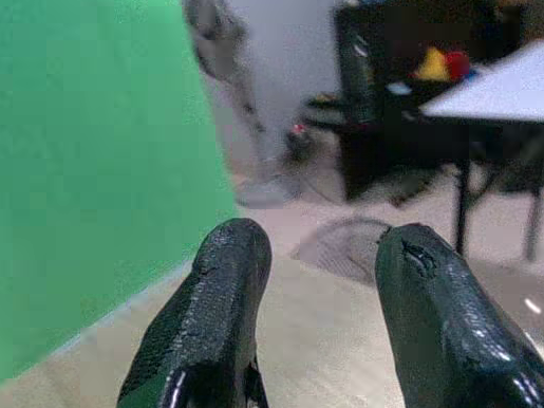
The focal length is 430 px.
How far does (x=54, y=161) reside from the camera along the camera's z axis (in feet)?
1.173

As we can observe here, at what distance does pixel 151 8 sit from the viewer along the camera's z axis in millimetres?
399

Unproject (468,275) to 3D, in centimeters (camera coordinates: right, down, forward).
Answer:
(3.1, 1.1, 6.7)

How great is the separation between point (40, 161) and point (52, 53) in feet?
0.280

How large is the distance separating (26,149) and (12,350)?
0.165 m

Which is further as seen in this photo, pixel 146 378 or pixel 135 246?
pixel 135 246

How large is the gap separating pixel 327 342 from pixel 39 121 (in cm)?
28.9

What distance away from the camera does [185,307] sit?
0.205ft

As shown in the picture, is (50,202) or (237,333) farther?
(50,202)

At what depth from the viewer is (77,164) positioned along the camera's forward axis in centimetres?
37.2

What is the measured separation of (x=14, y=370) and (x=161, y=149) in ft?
0.752

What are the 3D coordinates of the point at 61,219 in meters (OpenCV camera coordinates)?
(-0.178, 0.013, 0.369)

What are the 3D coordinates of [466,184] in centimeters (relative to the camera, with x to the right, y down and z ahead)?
(38.9, -3.8, 84.7)

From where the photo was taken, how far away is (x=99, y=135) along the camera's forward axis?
0.383 meters

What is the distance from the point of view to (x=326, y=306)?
381 millimetres

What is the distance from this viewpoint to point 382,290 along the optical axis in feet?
0.313

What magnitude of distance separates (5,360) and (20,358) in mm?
11

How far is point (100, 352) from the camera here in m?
0.375

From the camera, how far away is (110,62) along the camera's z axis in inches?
14.91

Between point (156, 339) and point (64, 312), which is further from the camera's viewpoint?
point (64, 312)

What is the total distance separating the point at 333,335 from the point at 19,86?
311 mm
